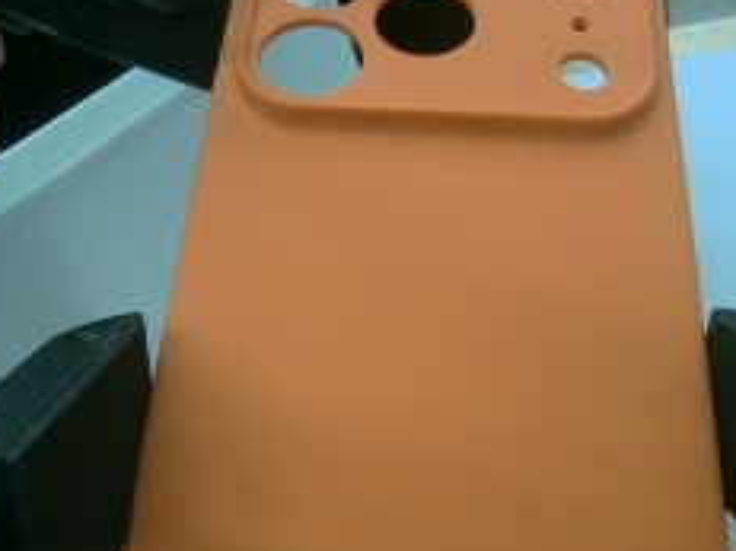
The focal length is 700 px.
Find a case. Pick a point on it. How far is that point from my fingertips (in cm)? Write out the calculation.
Where the fingertips would meet: pixel (429, 406), depth ~ 11.2 cm
Case: pixel (418, 380), depth ~ 9.1 cm
Ahead = object depth - fingertip depth = 9.1 - 11.2 = -2.1 cm
Right of the fingertips ~ -0.3 cm
Down from the fingertips ~ -0.5 cm
Straight-line distance = sqrt(ahead**2 + right**2 + down**2) = sqrt((-2.1)**2 + (-0.3)**2 + (-0.5)**2) = 2.2 cm
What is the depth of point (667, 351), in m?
0.091
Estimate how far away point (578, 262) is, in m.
0.095
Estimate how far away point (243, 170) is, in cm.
10.2
